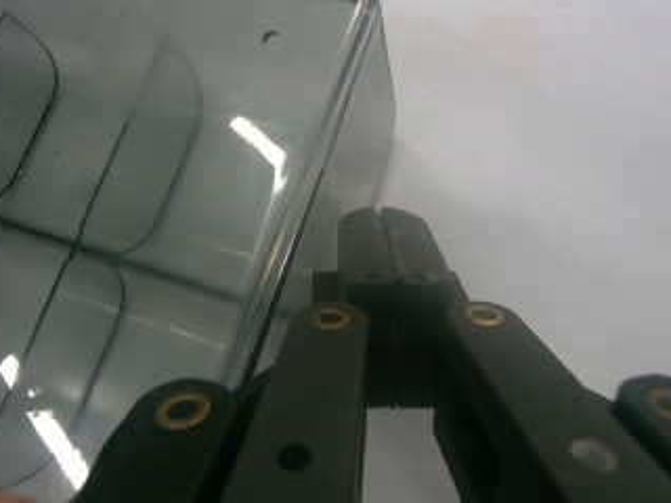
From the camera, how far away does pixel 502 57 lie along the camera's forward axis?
0.13 m

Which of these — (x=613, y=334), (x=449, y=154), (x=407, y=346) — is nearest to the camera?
(x=407, y=346)

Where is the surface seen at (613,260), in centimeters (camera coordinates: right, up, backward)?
(6.6, -0.2, -10.6)

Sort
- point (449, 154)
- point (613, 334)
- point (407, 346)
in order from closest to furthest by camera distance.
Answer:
1. point (407, 346)
2. point (613, 334)
3. point (449, 154)

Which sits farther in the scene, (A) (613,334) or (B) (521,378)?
(A) (613,334)

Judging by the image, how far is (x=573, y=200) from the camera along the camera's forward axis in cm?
11.2

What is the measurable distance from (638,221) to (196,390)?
106 mm

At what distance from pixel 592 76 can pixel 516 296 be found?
6.3 cm

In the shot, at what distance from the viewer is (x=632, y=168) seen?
4.36 inches

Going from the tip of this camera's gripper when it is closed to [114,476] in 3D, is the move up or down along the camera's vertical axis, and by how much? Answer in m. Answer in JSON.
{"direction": "down", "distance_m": 0.018}

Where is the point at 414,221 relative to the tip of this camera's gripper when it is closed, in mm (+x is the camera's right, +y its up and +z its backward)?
(9, 14, -4)

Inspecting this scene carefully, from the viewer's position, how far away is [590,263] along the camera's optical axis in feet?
0.35

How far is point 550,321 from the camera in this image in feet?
0.35

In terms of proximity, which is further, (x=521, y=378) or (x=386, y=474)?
(x=386, y=474)

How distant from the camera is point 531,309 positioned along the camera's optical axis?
0.11m

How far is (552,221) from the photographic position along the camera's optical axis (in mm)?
112

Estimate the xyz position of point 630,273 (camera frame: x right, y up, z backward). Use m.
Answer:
(0.069, -0.005, -0.105)

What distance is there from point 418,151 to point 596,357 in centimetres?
6.8

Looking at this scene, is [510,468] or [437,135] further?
[437,135]

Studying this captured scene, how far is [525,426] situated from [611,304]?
70 millimetres

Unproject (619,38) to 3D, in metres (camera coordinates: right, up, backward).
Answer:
(0.076, 0.057, -0.120)

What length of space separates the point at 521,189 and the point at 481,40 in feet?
0.15

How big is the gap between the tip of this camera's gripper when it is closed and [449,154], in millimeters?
40

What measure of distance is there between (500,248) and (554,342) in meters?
0.03

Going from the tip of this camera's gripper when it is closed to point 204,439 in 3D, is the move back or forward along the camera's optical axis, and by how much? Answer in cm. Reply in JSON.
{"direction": "back", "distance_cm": 5.9}

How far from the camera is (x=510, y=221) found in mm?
115

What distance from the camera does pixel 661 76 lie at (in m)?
0.12
